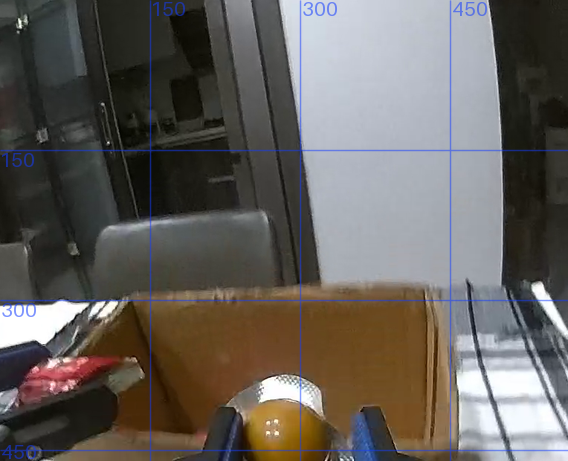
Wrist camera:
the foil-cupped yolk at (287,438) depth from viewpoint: 11 cm.
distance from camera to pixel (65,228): 181 cm.
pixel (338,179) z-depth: 137 cm.
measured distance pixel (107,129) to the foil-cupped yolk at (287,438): 166 cm.
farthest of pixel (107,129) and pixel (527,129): Pixel (527,129).
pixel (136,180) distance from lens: 350 cm.
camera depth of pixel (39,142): 169 cm.
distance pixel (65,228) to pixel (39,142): 39 cm.
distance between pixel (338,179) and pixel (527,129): 245 cm.
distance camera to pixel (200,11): 334 cm.
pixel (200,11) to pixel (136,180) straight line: 145 cm.
